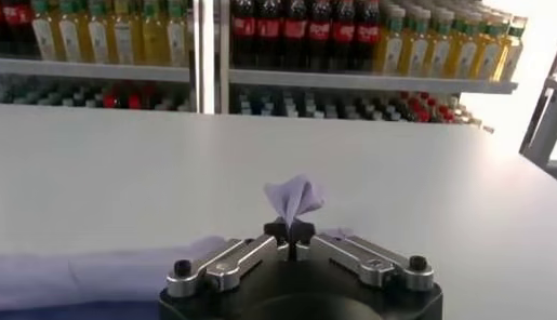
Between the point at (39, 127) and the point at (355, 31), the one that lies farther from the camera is the point at (355, 31).
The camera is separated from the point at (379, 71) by 106.8 centimetres.
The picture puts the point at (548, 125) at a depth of 94.9 centimetres.
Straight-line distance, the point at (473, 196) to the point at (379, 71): 75.2 centimetres.
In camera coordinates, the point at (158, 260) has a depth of 27.7 centimetres.
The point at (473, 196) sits 38.5 centimetres from the camera.
